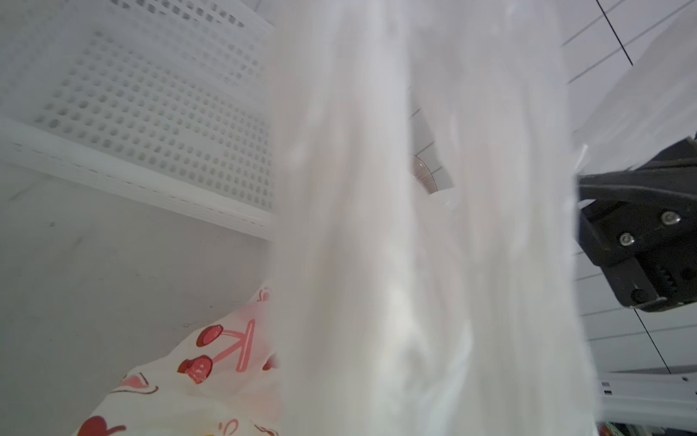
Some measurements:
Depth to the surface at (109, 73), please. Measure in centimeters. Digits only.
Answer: 33.3
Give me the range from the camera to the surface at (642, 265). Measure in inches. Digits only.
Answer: 6.1
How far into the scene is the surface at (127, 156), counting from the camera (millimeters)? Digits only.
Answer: 311
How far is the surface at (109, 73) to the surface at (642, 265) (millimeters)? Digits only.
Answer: 494
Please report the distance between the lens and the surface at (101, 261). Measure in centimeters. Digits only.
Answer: 26.4
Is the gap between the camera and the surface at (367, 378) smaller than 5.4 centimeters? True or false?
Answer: false
